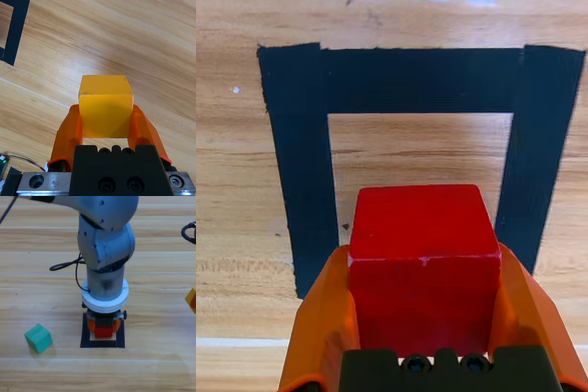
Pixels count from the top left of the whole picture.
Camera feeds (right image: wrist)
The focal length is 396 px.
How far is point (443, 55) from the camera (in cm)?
12.3
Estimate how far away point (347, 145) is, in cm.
13.9
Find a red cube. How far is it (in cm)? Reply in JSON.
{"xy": [422, 263], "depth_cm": 10.5}
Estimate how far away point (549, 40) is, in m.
0.120
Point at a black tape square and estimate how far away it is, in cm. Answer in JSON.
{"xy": [302, 162], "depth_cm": 14.3}
